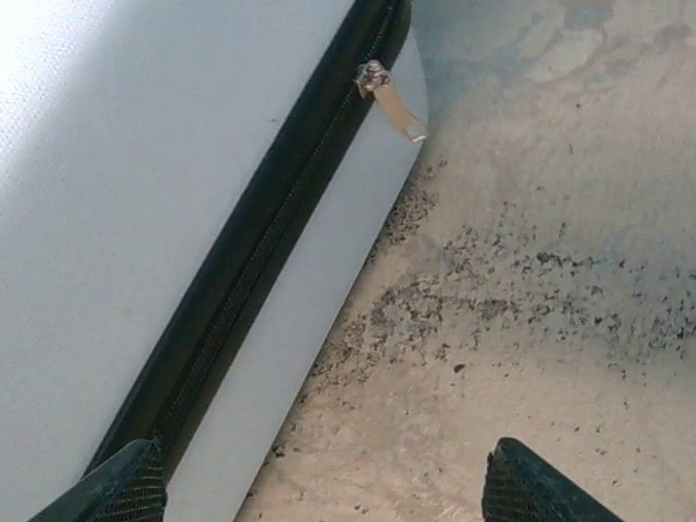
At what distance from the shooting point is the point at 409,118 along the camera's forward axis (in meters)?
0.22

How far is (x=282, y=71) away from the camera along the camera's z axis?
19.2 centimetres

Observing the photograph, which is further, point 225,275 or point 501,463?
point 225,275

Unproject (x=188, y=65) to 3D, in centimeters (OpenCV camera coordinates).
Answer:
(-4.8, -5.8, 16.5)

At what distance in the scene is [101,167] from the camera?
15.0cm

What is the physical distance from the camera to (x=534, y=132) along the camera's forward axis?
30.2cm

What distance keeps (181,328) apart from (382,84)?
115mm

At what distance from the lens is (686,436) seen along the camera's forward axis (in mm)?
218

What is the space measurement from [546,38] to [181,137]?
0.24 metres

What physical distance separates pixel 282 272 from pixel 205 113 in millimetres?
70

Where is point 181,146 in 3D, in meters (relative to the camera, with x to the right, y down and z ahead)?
(-0.051, -0.035, 0.168)

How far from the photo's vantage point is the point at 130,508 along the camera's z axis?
7.8 centimetres

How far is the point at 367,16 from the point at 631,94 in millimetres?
157

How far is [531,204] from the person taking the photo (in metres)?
0.28

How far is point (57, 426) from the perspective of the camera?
152 millimetres

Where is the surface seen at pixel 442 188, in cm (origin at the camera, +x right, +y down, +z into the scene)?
(5.1, -3.9, 30.8)

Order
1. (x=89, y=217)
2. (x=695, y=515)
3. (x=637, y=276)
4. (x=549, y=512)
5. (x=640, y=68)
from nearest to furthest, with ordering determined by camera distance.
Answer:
(x=549, y=512)
(x=89, y=217)
(x=695, y=515)
(x=637, y=276)
(x=640, y=68)

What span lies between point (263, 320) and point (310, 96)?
8.7 cm

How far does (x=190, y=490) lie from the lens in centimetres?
21.6

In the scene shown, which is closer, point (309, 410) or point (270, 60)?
point (270, 60)

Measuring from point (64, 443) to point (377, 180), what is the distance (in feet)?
0.56

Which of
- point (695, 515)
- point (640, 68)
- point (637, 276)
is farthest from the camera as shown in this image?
point (640, 68)
